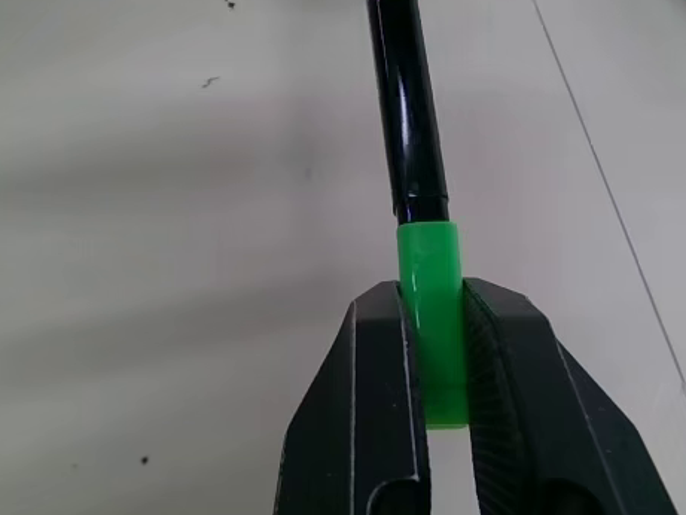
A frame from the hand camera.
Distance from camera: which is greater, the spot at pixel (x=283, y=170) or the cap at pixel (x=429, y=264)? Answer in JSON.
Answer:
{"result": "spot at pixel (x=283, y=170)"}
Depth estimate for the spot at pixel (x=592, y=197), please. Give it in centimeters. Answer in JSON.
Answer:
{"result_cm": 26.2}
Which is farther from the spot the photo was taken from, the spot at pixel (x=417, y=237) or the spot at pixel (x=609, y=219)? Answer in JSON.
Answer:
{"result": "spot at pixel (x=609, y=219)"}
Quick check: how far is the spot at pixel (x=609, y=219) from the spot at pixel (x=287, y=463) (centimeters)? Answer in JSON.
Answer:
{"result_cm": 23.8}
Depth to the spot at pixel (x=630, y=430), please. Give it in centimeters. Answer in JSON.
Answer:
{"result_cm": 6.5}
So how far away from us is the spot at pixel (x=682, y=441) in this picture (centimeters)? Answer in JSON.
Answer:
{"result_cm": 24.4}
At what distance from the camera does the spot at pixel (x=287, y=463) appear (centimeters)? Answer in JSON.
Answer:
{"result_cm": 6.3}
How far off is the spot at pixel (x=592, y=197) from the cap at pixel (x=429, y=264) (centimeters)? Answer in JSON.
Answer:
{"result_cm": 19.4}
